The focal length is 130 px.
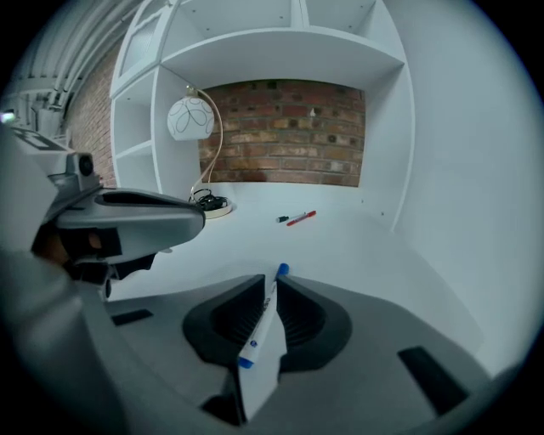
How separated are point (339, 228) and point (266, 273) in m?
0.247

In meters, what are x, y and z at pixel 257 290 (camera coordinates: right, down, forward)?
(-0.010, 0.064, 0.095)

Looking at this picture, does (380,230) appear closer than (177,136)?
No

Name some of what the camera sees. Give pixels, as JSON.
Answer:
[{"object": "blue-capped white marker", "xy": [257, 330]}]

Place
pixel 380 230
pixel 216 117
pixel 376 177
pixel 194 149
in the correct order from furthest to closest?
pixel 216 117 → pixel 194 149 → pixel 376 177 → pixel 380 230

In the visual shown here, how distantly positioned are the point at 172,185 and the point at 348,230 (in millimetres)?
554

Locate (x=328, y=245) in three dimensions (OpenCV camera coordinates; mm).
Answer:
(127, 72, 263)

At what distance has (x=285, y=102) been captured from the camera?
43.9 centimetres

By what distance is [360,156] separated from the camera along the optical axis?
492 millimetres

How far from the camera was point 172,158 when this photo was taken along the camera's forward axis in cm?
33.5

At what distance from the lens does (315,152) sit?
1.682 feet

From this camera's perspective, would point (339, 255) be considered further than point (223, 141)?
No

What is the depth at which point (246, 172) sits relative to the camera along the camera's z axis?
0.577 metres

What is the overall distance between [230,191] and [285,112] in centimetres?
41.3

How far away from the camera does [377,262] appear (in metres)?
0.202

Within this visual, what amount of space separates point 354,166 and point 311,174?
0.704 feet

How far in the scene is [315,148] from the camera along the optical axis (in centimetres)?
50.5

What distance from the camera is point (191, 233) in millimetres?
87
